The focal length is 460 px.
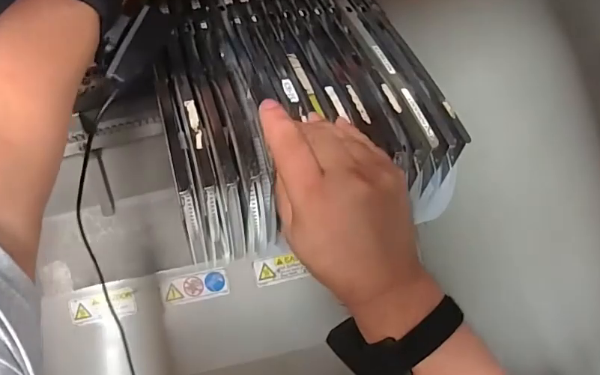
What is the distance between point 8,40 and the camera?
0.21m

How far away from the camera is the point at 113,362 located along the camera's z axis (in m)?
0.59

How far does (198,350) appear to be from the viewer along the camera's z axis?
576 mm

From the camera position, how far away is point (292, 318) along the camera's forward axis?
590 millimetres

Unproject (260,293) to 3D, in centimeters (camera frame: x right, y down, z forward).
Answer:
(-5.2, 14.2, 60.8)

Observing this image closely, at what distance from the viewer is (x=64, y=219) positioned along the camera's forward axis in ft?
1.91

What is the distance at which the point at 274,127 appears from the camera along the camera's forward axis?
0.976 ft

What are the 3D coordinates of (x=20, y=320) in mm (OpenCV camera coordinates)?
(-130, 60, 181)

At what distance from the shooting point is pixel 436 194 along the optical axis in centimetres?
43.7

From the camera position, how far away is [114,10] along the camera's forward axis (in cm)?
28.8

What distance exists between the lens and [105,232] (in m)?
0.60
